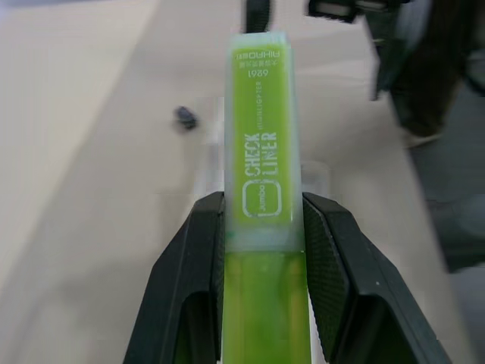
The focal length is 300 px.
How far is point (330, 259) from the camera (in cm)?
6.6
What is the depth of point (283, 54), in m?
0.104
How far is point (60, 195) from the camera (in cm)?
35.0
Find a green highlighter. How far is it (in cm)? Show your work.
Pixel: (260, 174)
Endpoints: (225, 197), (301, 197)
Size in the image = 301 - 225 = 76 px
Real size ≈ 2.3 cm
Distance from the camera = focal length * real size / size in the image = 300 * 2.3 / 76 = 9.1 cm
